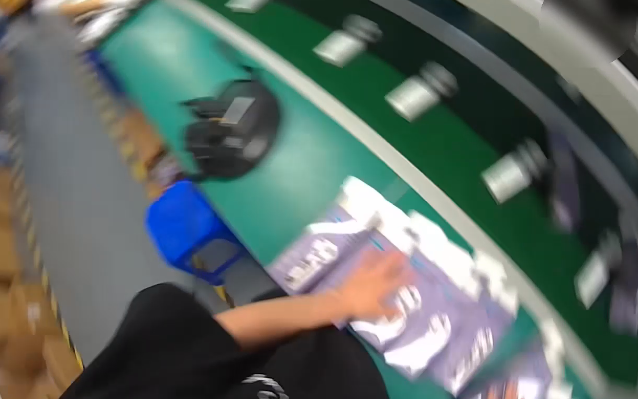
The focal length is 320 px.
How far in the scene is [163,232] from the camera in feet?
3.744

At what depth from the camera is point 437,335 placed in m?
0.536

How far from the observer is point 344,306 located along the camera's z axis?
0.492m

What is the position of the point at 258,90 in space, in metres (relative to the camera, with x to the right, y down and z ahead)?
(-0.152, -0.280, 0.784)

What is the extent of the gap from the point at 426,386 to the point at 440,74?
681 millimetres

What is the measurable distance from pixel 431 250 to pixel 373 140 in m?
0.272

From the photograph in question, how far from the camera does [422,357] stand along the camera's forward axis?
52.7cm

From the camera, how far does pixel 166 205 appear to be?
1.167m

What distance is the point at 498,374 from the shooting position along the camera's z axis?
482 mm

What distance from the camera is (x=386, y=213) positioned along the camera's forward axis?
0.644 m

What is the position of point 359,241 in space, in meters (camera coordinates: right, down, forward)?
(0.076, 0.078, 0.602)

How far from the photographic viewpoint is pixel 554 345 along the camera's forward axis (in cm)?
49.1

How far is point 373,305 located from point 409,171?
297mm

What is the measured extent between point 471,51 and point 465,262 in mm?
597

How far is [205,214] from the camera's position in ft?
3.879

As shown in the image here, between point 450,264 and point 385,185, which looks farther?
point 385,185

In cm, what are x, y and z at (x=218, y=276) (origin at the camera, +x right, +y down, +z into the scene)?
(-47.6, 36.5, 145.5)

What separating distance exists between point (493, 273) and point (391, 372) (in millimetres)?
281

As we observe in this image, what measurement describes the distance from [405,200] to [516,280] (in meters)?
0.302
